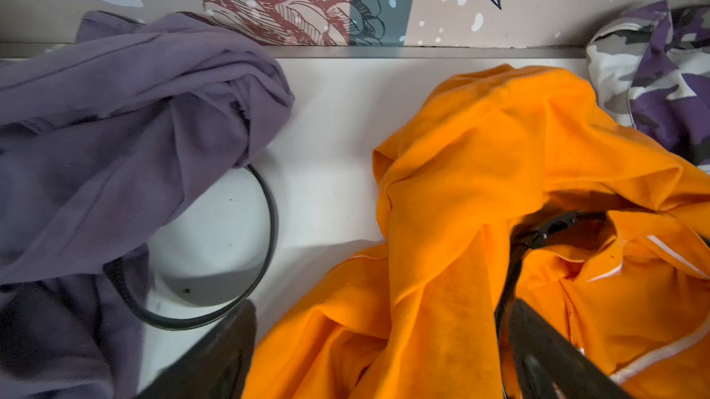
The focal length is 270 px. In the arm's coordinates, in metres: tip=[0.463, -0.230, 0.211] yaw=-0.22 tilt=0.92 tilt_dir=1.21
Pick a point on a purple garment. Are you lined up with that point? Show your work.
Purple garment: pixel (133, 113)
Going straight down, the gripper lands at: (348, 301)
Offset right in the image ~ -0.179 m
Offset up in the image ~ 0.128 m
Image right, in the arm's axes = (cos(yaw), sin(yaw)) = (cos(-0.22), sin(-0.22)) = (0.976, -0.218)
Image up, in the arm's axes = (-sin(yaw), cos(yaw)) = (0.218, 0.976)
Move = offset right * image right + offset up * image up = -0.179 * (0.976, -0.218) + 0.128 * (0.218, 0.976) = (-0.147, 0.164) m
Target = tip + move = (0.463, -0.230) + (-0.147, 0.164) = (0.316, -0.066) m
Length of the move = sqrt((-0.147)**2 + 0.164**2) = 0.220 m
Lined up (within 0.02 m)? 0.220 >= 0.02, so no
